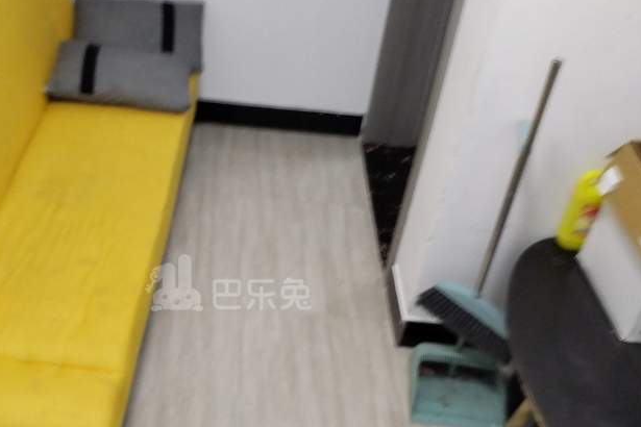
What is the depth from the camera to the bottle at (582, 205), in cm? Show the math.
Edge pixels: (601, 167), (565, 250)
Physical size across the line of sight ≈ 22.5 cm
Apparent size = √((601 - 565)² + (250 - 167)²) = 90 px
Focal length ≈ 830 px
Distance from the camera = focal length × physical size / apparent size = 830 × 22.5 / 90 = 207.5 cm
